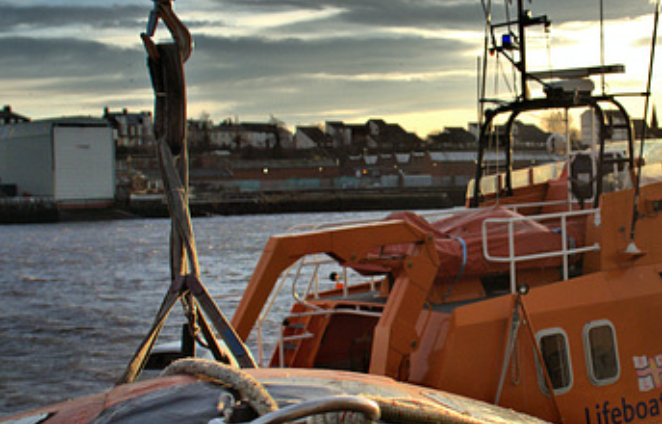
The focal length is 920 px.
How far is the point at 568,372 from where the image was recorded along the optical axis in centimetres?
872

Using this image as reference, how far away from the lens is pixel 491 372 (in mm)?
8534

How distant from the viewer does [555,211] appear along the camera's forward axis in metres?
11.2

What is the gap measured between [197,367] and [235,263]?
158 ft

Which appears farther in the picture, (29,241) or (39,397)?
(29,241)

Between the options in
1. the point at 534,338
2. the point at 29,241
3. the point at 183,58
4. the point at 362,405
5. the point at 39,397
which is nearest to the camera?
the point at 362,405

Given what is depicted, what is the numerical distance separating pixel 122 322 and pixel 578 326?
25065 millimetres

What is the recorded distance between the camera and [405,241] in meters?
8.74

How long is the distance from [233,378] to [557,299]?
19.9 feet

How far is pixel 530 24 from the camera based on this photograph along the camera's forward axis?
11.7m

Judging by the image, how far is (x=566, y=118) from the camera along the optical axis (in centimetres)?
1120

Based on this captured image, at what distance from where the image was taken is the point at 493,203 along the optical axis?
11.9 meters

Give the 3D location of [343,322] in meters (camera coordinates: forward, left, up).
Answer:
(10.50, -0.14, -1.26)

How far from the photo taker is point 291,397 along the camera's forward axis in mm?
3275

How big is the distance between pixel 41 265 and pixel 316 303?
4821cm

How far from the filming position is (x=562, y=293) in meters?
8.81

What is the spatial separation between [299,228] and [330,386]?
20.2 ft

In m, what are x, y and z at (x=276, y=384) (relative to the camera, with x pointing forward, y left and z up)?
(3.52, 0.21, -0.66)

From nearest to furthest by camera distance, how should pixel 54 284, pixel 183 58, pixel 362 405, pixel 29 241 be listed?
pixel 362 405 < pixel 183 58 < pixel 54 284 < pixel 29 241

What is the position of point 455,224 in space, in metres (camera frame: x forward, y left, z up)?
(9.73, -1.32, -0.13)

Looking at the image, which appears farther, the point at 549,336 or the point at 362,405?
the point at 549,336

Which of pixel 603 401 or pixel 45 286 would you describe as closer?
pixel 603 401

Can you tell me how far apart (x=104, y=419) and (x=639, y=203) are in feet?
24.1
